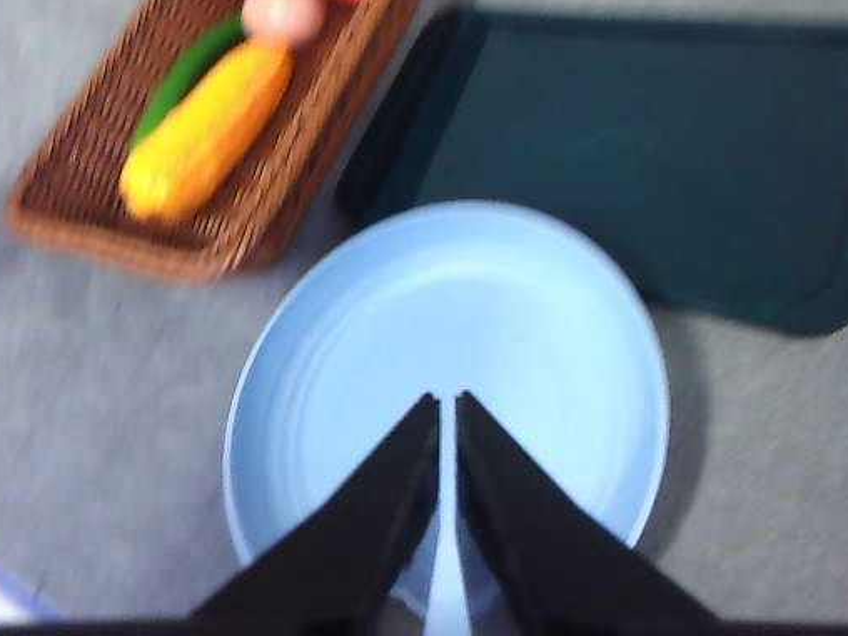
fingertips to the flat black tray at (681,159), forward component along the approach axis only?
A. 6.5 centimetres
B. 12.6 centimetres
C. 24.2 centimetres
C
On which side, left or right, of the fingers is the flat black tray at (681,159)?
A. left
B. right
B
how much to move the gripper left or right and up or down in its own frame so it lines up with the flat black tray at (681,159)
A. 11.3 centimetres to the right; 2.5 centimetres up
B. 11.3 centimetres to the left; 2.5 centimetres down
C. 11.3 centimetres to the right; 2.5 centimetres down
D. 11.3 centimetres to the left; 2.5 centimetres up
C
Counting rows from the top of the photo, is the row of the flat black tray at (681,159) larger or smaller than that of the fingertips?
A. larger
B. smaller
B
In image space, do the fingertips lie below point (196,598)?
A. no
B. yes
A
